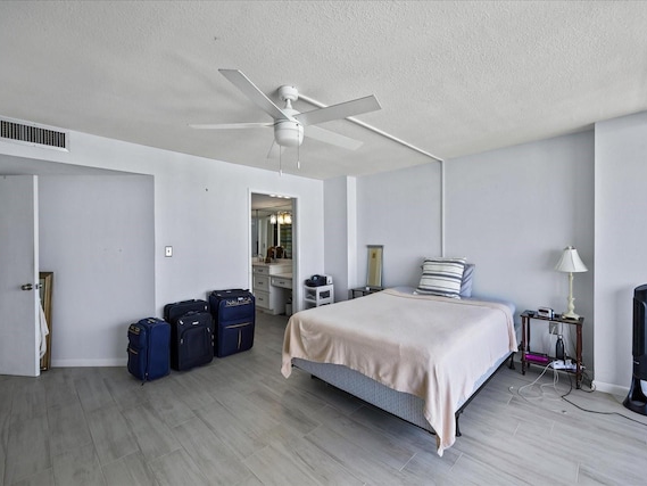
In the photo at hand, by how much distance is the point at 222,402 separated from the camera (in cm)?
261

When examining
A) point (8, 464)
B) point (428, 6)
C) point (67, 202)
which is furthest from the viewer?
point (67, 202)

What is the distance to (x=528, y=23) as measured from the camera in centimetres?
141

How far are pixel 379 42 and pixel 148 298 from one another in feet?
11.2

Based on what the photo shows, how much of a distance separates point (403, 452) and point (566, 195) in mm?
2920

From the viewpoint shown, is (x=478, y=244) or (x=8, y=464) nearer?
(x=8, y=464)

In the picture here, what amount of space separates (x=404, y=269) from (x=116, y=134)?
151 inches

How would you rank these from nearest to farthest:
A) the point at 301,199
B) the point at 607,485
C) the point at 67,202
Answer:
the point at 607,485
the point at 67,202
the point at 301,199

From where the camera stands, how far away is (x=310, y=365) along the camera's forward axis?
2.70m

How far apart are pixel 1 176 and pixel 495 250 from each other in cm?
543

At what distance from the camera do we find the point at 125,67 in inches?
72.2

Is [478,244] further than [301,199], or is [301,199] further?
[301,199]

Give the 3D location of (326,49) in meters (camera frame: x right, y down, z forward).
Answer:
(0.02, -1.06, 1.63)

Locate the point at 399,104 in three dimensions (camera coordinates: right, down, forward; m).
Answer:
(0.59, -1.07, 2.26)

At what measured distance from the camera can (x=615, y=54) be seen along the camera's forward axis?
1.62m

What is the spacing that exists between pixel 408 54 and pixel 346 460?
2.48 m

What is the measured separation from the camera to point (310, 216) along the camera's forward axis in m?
5.13

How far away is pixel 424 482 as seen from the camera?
5.55ft

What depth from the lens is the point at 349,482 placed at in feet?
5.61

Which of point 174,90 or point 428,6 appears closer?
point 428,6

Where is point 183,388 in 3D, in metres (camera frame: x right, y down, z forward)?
(-1.32, 1.38, 2.87)

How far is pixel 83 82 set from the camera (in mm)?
2014

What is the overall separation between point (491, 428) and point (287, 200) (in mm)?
4568
